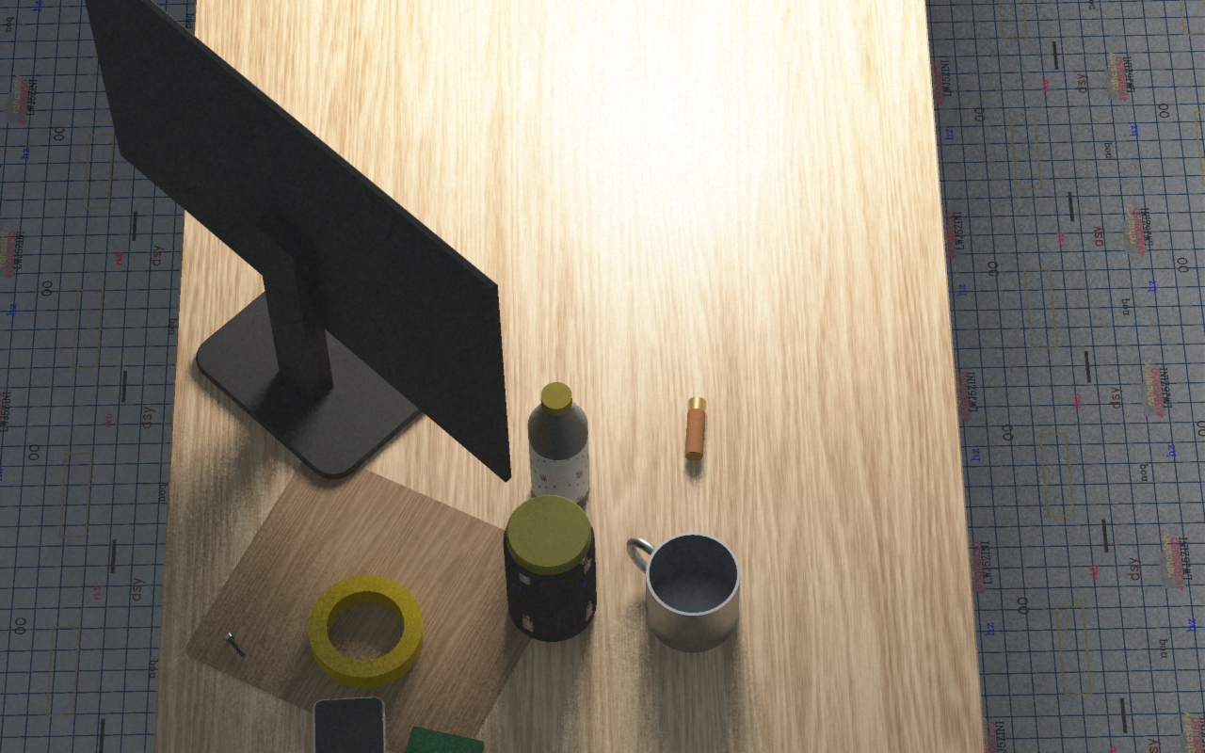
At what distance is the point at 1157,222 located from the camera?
4609 mm

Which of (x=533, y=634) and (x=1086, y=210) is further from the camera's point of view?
(x=1086, y=210)

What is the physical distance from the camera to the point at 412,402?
3419 mm

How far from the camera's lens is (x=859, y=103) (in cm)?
374.9

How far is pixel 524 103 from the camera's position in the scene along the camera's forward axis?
375.4cm

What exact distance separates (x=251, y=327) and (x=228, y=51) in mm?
364

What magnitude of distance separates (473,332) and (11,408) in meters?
1.458

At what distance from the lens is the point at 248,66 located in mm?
3784

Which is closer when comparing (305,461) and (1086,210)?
(305,461)

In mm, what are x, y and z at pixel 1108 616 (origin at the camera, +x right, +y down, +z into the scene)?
(624, 297, 4308)

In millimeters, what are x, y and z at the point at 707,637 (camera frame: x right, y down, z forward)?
(102, 253, 3387)

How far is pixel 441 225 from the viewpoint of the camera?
144.63 inches

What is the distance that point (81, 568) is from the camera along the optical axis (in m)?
4.361

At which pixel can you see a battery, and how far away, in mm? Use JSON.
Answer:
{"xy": [695, 428], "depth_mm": 3520}

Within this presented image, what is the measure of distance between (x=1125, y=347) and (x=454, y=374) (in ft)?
4.830

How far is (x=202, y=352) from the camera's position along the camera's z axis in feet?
11.755

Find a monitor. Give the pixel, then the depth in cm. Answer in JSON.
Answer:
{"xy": [322, 255], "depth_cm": 333.6}

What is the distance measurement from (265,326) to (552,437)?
15.33 inches

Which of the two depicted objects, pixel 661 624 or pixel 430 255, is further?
pixel 661 624
